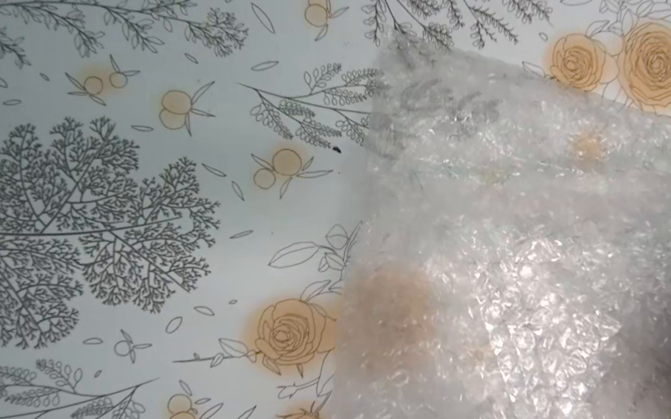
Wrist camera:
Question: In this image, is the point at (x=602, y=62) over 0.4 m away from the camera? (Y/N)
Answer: N

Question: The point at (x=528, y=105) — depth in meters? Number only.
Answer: 0.184

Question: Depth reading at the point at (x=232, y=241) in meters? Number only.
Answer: 0.192

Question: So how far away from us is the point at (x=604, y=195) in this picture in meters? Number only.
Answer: 0.181

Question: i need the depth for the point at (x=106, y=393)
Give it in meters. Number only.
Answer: 0.195

